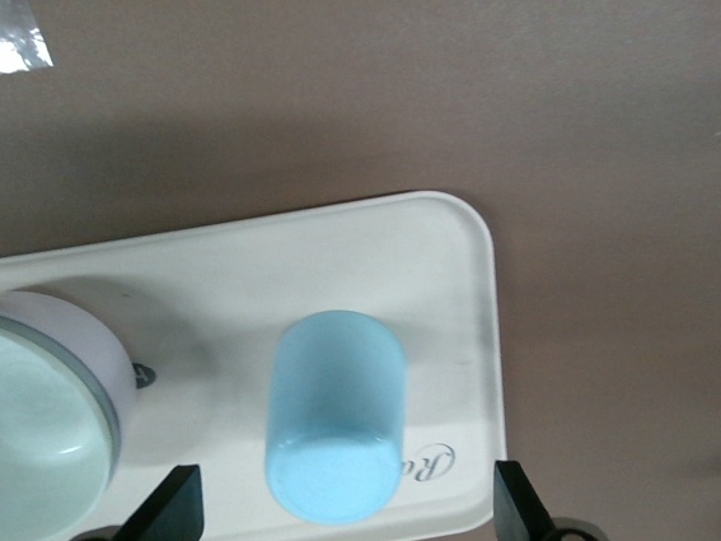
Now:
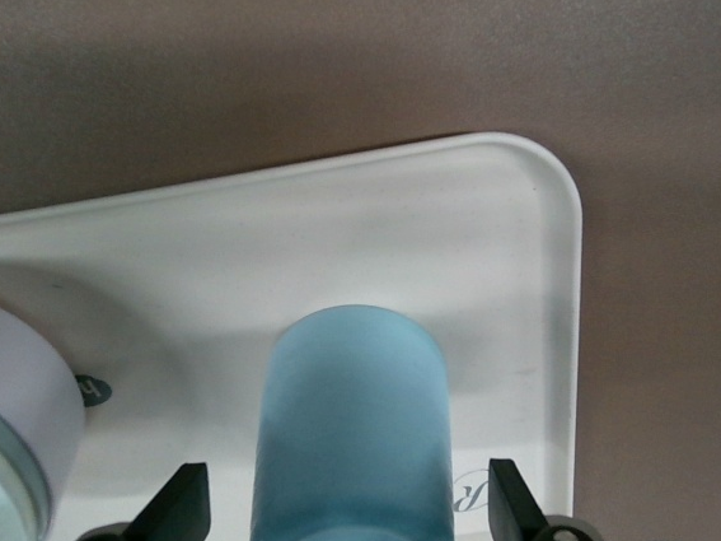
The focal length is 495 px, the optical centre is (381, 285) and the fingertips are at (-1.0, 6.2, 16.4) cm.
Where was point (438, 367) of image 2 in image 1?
[398, 355]
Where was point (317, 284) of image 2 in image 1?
[310, 295]
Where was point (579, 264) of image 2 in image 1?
[494, 286]
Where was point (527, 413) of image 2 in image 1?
[468, 395]
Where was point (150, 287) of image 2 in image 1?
[192, 296]
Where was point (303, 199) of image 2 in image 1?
[300, 235]
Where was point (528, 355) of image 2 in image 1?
[465, 351]
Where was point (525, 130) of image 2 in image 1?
[453, 189]
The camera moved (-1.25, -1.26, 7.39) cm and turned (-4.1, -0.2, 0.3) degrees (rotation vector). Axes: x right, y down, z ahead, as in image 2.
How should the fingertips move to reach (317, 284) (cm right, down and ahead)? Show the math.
Match in image 1: (310, 295)
Lens distortion: small
With the camera's turn undone = (310, 295) rotated by (4.1, 0.2, -0.3) degrees = (312, 260)
Shift in y = 260 - 284 = -24 px
Pixels from centre = 260 - 285 = -25 px
Depth = (focal length * move down - pixels from centre * move ahead) / shift = (495 * (-1.26) - (-25) * 7.39) / (-24) = (-623.7 - (-184.75)) / (-24) = -438.95 / (-24) = 18.3 cm
Right of the camera = (x - centre x) * depth / focal length = (317 - 381) * 18.3 / 495 = -2.4 cm
Down from the camera = (y - centre y) * depth / focal length = (284 - 285) * 18.3 / 495 = 0.0 cm
Offset = (right, down, depth) - fingertips = (-2.4, 0.0, 18.3) - (-1.0, 6.2, 16.4) = (-1.4, -6.2, 1.9) cm
Would the fingertips close on that exact spot? no
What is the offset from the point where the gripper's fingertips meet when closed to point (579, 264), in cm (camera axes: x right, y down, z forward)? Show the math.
Match in image 1: (494, 286)
Lens distortion: small
With the camera's turn undone = (494, 286) rotated by (4.1, 0.2, -0.3) degrees = (496, 250)
Shift in x = 496 - 579 = -83 px
Pixels from centre = 496 - 381 = 115 px
Depth = (focal length * move right - pixels from centre * move ahead) / shift = (495 * (-1.25) - 115 * 7.39) / (-83) = (-618.75 - 849.85) / (-83) = -1468.6 / (-83) = 17.7 cm
Right of the camera = (x - centre x) * depth / focal length = (579 - 381) * 17.7 / 495 = 7.1 cm
Down from the camera = (y - centre y) * depth / focal length = (264 - 285) * 17.7 / 495 = -0.8 cm
Offset = (right, down, depth) - fingertips = (7.1, -0.8, 17.7) - (-1.0, 6.2, 16.4) = (8.1, -7.0, 1.3) cm
Would the fingertips close on that exact spot? no
